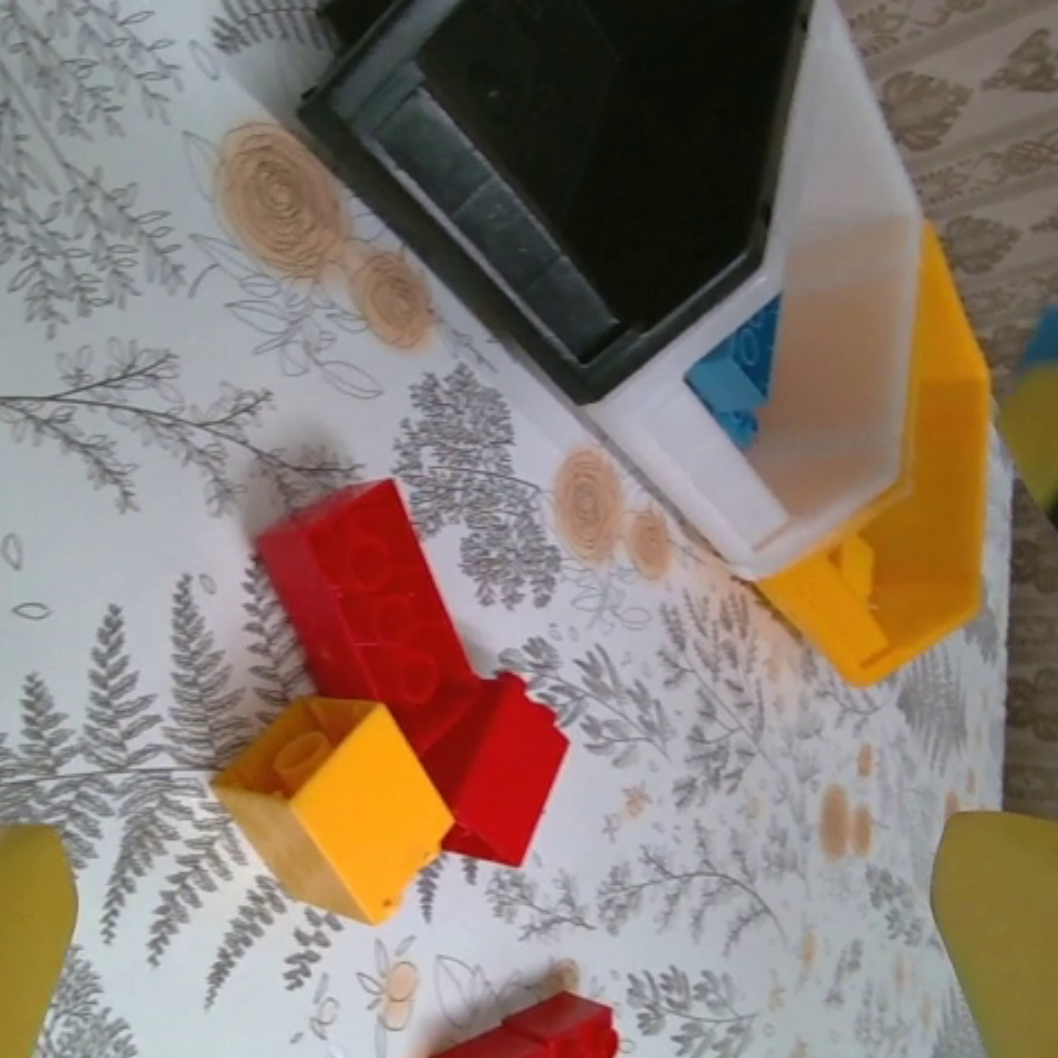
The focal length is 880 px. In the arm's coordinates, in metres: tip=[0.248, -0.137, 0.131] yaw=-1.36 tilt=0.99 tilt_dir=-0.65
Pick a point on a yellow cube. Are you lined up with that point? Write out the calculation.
Yellow cube: at (330, 794)
Going straight down, the gripper lands at: (44, 770)
Error right in the image ~ 0.047 m
Error up in the image ~ -0.007 m
Image right, in the arm's axes = (cos(yaw), sin(yaw)) = (cos(-1.36), sin(-1.36)) = (0.209, -0.978)
Image up, in the arm's axes = (-sin(yaw), cos(yaw)) = (0.978, 0.209)
Move = error right * image right + error up * image up = 0.047 * (0.209, -0.978) + (-0.007) * (0.978, 0.209) = (0.003, -0.047) m
Goal = tip + move = (0.248, -0.137) + (0.003, -0.047) = (0.251, -0.184) m
Length of the move = sqrt(0.003**2 + (-0.047)**2) = 0.047 m
Lined up (within 0.02 m)? 0.047 >= 0.02, so no
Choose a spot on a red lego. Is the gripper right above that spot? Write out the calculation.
Red lego: at (494, 763)
Going straight down, the gripper lands at: (44, 770)
Error right in the image ~ 0.099 m
Error up in the image ~ -0.006 m
Image right, in the arm's axes = (cos(yaw), sin(yaw)) = (cos(-1.36), sin(-1.36)) = (0.209, -0.978)
Image up, in the arm's axes = (-sin(yaw), cos(yaw)) = (0.978, 0.209)
Move = error right * image right + error up * image up = 0.099 * (0.209, -0.978) + (-0.006) * (0.978, 0.209) = (0.015, -0.098) m
Goal = tip + move = (0.248, -0.137) + (0.015, -0.098) = (0.263, -0.235) m
Length of the move = sqrt(0.015**2 + (-0.098)**2) = 0.099 m
Lined up (within 0.02 m)? 0.099 >= 0.02, so no
